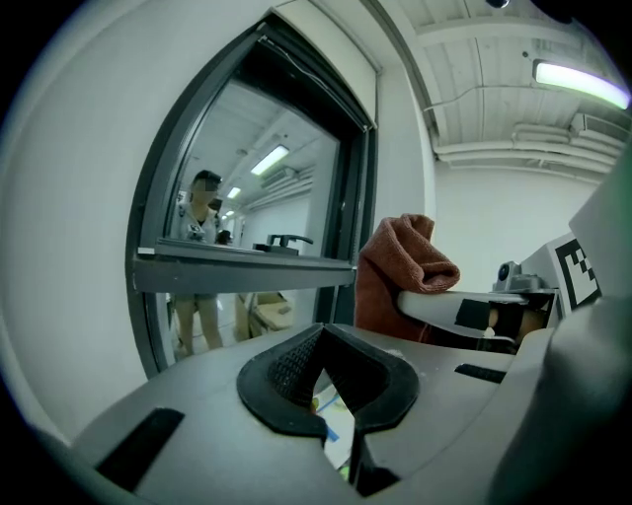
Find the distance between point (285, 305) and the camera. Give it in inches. 61.1 inches.
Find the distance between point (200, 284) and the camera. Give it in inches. 10.6 inches.
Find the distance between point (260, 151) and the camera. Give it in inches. 91.6 inches.
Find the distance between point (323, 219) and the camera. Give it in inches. 32.6 inches.
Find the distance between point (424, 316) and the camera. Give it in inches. 3.7 inches.
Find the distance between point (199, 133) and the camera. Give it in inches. 67.3 inches.
